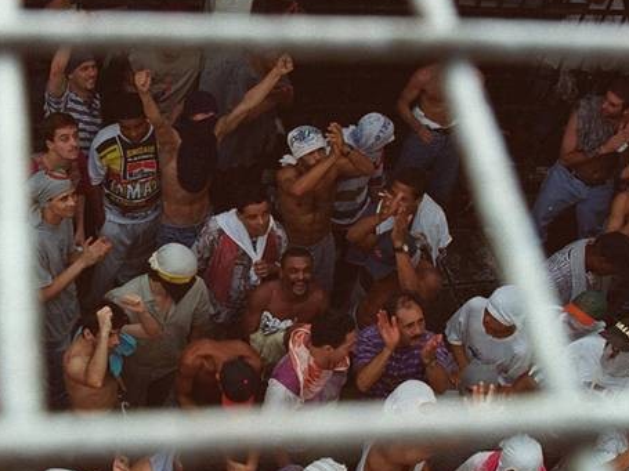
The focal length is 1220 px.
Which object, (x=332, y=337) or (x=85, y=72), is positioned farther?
(x=85, y=72)

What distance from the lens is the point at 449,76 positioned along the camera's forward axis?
187cm

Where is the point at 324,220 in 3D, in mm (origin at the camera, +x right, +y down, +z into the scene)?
(44, -74, 6083)

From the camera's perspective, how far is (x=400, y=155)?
7.06m

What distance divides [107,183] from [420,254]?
1558 mm

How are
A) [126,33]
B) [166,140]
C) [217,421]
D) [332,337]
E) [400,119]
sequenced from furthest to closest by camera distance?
[400,119] > [166,140] > [332,337] > [126,33] > [217,421]

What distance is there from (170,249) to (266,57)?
1692 millimetres

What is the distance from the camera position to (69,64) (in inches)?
247

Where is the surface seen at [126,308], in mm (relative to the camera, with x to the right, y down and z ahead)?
(-806, 314, 5202)

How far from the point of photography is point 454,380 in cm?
558

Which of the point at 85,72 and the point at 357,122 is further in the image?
the point at 357,122

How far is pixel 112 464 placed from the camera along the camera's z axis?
4.57 meters

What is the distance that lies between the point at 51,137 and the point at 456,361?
2077 mm

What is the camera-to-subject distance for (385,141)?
6.31m

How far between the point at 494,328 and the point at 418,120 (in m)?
1.78

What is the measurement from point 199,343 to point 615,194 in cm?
273

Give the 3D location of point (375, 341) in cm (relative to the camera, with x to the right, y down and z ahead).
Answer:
(26, 47, 540)

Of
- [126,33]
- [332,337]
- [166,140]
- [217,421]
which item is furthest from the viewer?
[166,140]

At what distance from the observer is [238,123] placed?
6.45m

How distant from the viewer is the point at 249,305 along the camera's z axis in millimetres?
5530

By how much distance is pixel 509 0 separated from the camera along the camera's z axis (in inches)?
320

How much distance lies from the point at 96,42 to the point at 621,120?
539 centimetres

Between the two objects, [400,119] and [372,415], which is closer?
[372,415]
